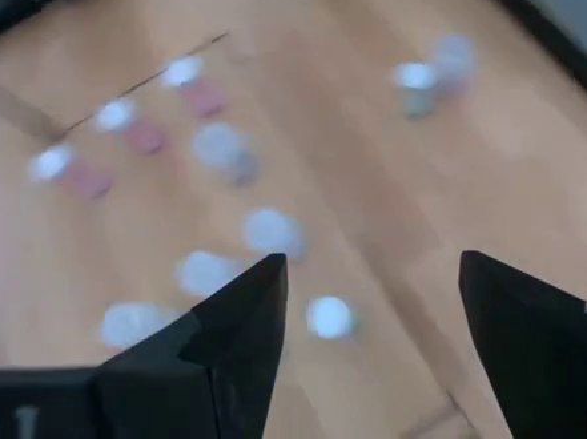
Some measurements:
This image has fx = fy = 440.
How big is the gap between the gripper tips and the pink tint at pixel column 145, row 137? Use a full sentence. The pink tint at pixel column 145, row 137 is located 38.2 centimetres from the end effector's fingertips.
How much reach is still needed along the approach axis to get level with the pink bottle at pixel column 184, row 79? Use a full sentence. The remaining forward travel before the fingers are even with the pink bottle at pixel column 184, row 79 is 28.3 centimetres.
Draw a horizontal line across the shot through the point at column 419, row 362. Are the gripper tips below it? No.
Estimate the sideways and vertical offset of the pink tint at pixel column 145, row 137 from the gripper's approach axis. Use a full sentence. The alignment correction needed for the pink tint at pixel column 145, row 137 in the gripper's own frame is 19.8 centimetres left and 3.6 centimetres down.
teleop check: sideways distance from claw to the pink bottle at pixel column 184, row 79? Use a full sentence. Lining my fingers up with the pink bottle at pixel column 184, row 79 takes a sideways move of 13.9 centimetres left.
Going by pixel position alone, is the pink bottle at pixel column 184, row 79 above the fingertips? Yes.
